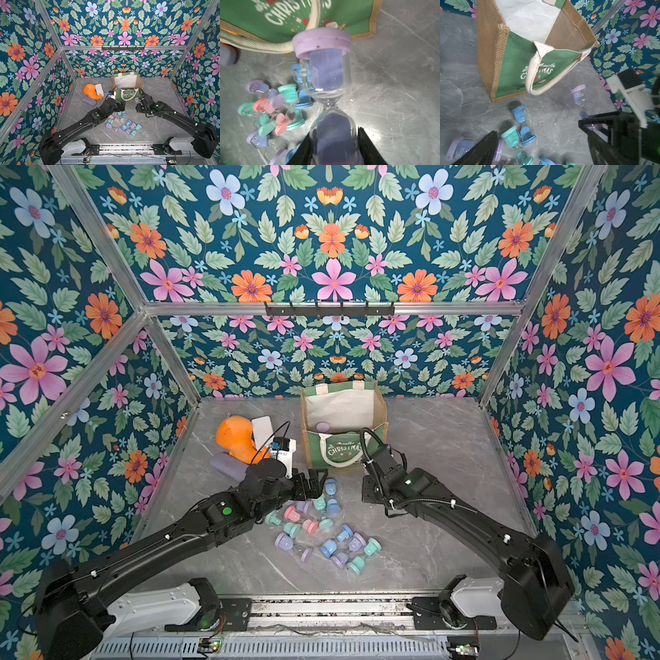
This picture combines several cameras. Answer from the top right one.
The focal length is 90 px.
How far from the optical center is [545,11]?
0.973 feet

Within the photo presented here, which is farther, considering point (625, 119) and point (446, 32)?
point (446, 32)

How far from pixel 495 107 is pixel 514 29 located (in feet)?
0.80

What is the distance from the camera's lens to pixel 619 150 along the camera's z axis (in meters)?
0.15

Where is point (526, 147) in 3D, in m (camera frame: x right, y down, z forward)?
(-0.069, 0.180, 0.267)

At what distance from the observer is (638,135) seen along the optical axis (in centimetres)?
14.5

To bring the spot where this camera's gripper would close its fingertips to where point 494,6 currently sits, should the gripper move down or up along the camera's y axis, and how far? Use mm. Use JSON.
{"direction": "up", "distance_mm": 139}

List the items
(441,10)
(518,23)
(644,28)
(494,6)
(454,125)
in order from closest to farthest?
(494,6) → (454,125) → (518,23) → (441,10) → (644,28)

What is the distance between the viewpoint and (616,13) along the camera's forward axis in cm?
60.7

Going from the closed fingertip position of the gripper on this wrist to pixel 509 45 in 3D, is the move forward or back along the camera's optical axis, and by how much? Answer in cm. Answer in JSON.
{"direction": "forward", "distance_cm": 2.9}

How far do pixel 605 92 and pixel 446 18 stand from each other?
845 mm

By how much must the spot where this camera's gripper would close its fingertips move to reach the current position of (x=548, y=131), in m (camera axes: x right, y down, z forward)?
(-0.002, 0.108, 0.225)

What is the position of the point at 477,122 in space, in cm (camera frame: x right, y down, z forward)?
(-19.4, 10.1, 23.3)

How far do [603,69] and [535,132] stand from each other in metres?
0.64

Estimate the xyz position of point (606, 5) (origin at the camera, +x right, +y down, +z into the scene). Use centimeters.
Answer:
(34.5, -44.3, 59.3)

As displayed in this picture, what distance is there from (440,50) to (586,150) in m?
0.59

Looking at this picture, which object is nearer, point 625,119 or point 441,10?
point 625,119

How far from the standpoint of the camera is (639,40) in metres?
0.54

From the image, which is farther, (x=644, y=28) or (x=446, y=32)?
(x=644, y=28)

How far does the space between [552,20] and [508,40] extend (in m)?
0.27

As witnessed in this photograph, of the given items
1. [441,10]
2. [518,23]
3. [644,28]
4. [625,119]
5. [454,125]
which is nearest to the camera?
[625,119]

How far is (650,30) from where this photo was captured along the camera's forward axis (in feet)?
1.66

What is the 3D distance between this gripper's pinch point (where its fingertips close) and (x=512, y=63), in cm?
13.1

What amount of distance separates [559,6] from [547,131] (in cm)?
39.0

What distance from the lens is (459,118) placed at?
218 millimetres

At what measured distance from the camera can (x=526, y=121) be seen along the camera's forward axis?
0.30 metres

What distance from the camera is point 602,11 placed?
620 mm
